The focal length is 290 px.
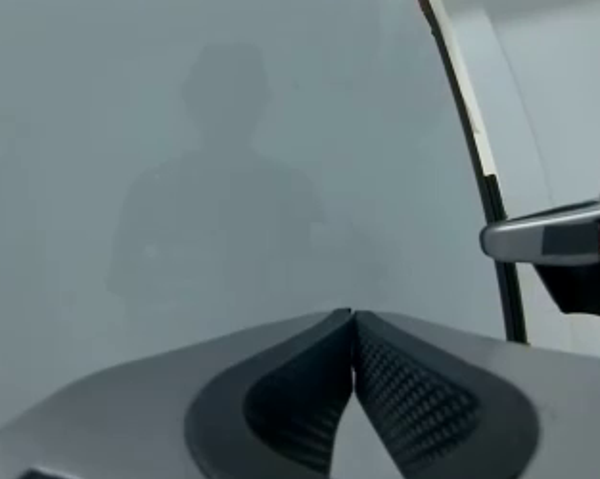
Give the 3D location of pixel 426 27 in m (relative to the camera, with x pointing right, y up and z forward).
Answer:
(0.192, 0.326, 0.340)

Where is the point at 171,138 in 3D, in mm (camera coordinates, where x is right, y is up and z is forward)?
(-94, 68, 194)

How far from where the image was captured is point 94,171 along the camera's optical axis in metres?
0.173

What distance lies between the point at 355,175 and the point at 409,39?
0.244 m

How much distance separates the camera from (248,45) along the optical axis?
220 millimetres

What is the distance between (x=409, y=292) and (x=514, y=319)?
21.4 centimetres

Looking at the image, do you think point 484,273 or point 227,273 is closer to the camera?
point 227,273

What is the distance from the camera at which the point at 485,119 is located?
55.2 cm

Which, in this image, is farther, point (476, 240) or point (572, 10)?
point (572, 10)

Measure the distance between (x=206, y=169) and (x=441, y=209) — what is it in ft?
0.824

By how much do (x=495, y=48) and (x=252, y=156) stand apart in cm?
72.4

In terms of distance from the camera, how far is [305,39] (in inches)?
9.64

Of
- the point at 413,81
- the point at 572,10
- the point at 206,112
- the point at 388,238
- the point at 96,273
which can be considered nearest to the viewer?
the point at 96,273

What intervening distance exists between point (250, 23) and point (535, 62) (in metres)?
0.749

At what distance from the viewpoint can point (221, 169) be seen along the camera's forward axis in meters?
0.208

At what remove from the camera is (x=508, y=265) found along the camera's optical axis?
34.6cm

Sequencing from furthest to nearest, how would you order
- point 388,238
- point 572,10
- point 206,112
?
point 572,10 → point 388,238 → point 206,112

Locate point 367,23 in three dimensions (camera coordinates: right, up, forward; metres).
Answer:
(0.077, 0.264, 0.284)

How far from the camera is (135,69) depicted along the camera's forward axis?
0.596 ft

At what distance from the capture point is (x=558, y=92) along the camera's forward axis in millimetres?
476

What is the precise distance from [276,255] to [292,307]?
0.041 m

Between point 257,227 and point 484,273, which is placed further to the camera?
point 484,273

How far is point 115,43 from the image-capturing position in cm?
17.4
